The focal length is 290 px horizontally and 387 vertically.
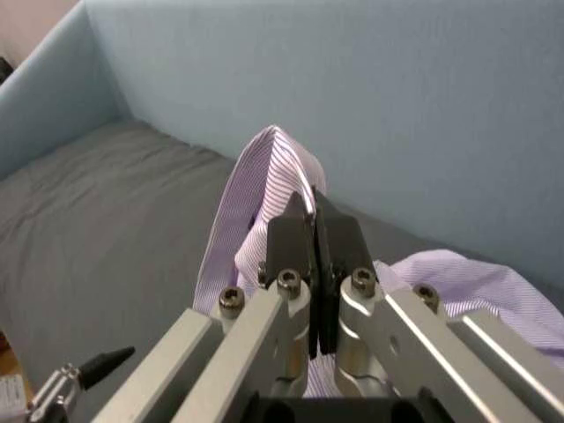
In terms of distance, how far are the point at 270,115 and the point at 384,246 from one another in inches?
14.99

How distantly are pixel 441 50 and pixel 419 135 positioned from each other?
0.115 m

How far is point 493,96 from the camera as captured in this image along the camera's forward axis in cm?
44.2

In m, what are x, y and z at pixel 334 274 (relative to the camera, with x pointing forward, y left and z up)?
(0.099, -0.019, -0.016)

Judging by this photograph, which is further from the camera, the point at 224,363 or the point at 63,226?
the point at 63,226

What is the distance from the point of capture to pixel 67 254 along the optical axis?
0.679 meters

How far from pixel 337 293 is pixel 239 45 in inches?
28.22

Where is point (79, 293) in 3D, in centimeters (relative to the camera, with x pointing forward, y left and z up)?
(59.6, 41.9, -12.9)

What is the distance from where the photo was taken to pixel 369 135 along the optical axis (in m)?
0.600

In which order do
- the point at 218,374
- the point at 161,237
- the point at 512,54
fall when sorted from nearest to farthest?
1. the point at 218,374
2. the point at 512,54
3. the point at 161,237

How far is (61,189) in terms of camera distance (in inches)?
34.41

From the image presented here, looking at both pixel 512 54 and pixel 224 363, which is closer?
pixel 224 363

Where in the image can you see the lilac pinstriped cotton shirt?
[255,203]

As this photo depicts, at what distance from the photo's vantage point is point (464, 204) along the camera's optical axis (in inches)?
21.05

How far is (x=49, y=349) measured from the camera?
21.08 inches

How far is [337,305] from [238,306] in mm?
33

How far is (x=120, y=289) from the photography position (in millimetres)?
579

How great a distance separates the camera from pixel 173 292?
0.548 m
